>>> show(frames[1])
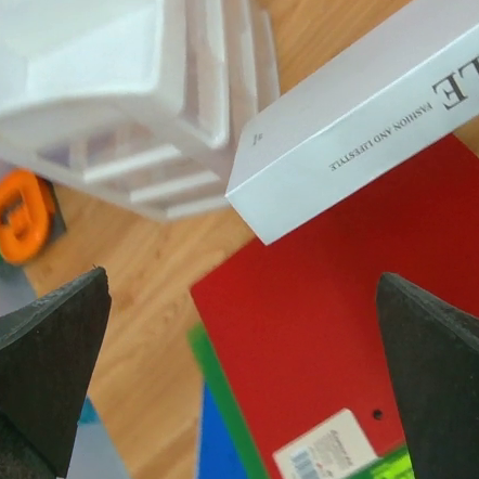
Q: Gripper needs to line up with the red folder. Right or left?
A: right
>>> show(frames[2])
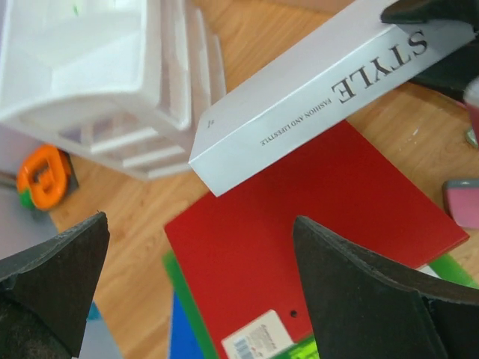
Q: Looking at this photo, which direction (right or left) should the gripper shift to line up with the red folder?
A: right
